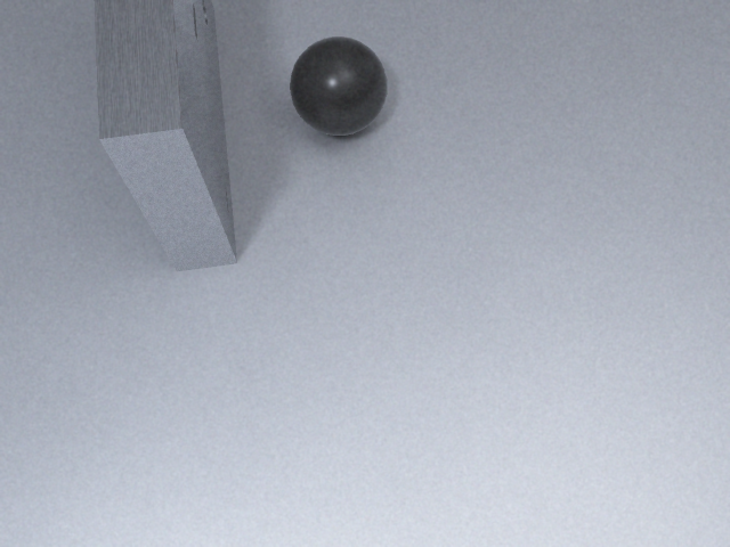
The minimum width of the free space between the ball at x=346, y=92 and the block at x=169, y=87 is 4 centimeters.
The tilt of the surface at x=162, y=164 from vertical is 0 deg.
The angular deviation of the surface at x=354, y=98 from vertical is 40 deg.
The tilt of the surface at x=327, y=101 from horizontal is 51 deg.
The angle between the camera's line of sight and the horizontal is 69 deg.
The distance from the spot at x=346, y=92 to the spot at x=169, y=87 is 13 centimeters.
